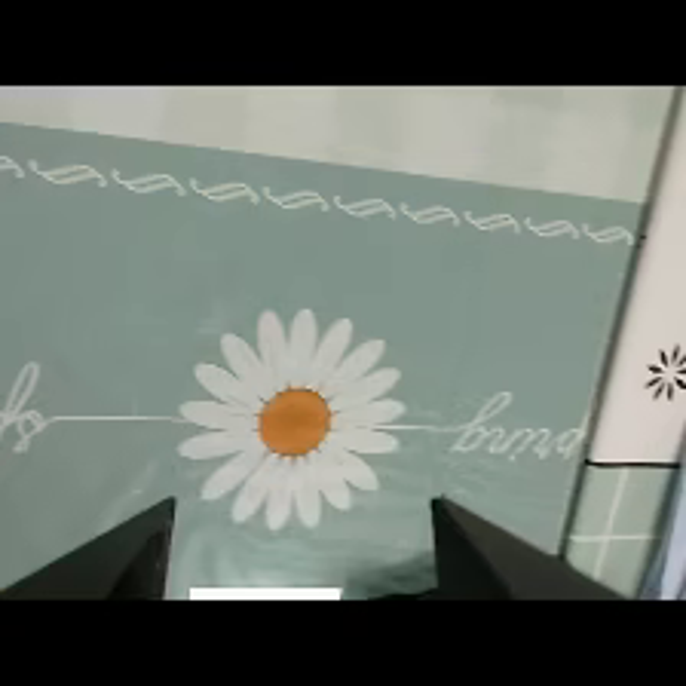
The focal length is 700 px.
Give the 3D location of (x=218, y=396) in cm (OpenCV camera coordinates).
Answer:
(-4.1, 0.8, 36.2)

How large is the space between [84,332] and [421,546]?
9.03 inches

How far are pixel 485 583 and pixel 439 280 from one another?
24.4 centimetres

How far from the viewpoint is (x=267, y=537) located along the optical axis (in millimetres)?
391

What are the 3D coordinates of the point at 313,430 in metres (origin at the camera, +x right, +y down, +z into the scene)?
(0.009, 0.026, 0.381)

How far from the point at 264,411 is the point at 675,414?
0.25 meters

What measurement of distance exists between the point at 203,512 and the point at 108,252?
0.474ft

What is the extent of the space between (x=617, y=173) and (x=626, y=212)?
0.02 metres

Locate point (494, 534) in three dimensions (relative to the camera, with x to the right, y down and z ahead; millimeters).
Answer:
(47, 36, 166)

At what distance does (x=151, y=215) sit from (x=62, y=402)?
100 mm

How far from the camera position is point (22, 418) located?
1.115 feet

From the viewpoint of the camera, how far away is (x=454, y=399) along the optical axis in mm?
398

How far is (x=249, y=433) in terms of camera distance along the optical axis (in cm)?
37.2

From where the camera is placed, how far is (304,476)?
387 millimetres

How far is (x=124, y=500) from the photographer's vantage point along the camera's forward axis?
364mm

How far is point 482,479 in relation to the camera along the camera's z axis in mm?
416

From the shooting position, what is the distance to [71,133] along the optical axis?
31.6 cm

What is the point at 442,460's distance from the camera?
1.333 feet
